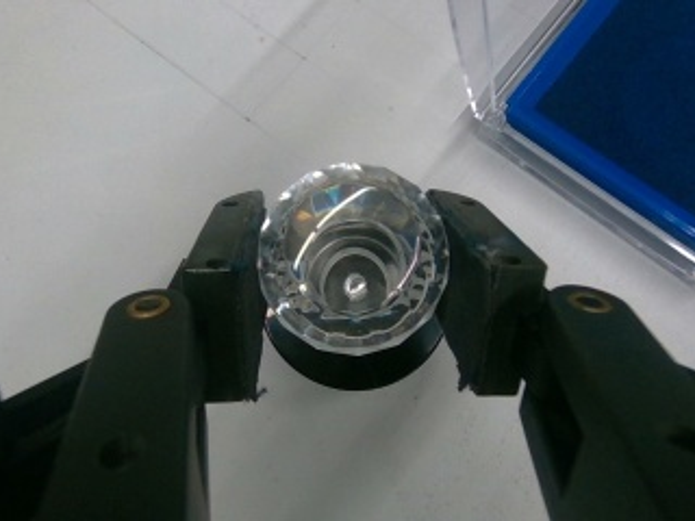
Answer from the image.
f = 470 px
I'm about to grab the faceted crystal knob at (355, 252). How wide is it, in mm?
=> 37 millimetres
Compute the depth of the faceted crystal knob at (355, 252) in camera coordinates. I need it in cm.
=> 9.2 centimetres
